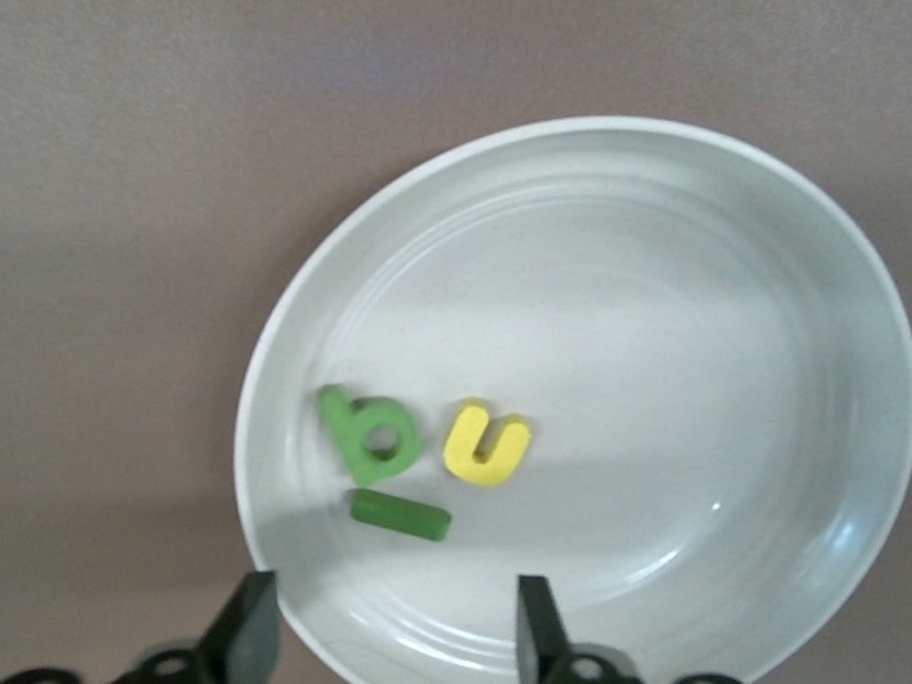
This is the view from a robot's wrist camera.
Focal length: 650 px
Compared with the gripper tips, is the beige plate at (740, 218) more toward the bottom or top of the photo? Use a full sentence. The beige plate at (740, 218) is closer to the top edge than the gripper tips.
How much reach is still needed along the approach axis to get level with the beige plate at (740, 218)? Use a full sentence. Measured along the approach axis, the fingertips are short of the beige plate at (740, 218) by 2.5 centimetres.
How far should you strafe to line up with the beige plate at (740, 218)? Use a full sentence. The left-right offset of the beige plate at (740, 218) with respect to the end effector is 9.3 centimetres to the right.
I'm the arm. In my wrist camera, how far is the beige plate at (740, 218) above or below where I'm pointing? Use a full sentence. The vertical component of the beige plate at (740, 218)'s offset from the gripper axis, in the wrist image, is 10.0 centimetres up.
